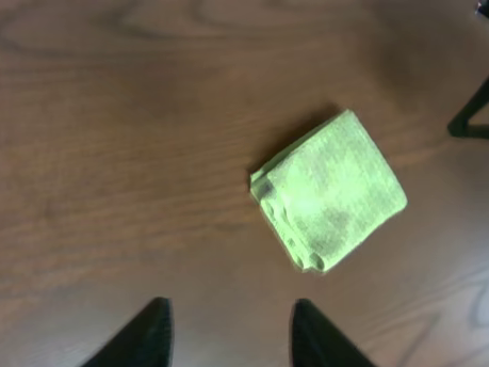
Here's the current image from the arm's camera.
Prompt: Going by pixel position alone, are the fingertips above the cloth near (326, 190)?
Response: no

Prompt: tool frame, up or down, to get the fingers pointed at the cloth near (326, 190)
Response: down

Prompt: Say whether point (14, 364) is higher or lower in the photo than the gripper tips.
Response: lower

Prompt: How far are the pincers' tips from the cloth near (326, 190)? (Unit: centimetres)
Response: 29 centimetres

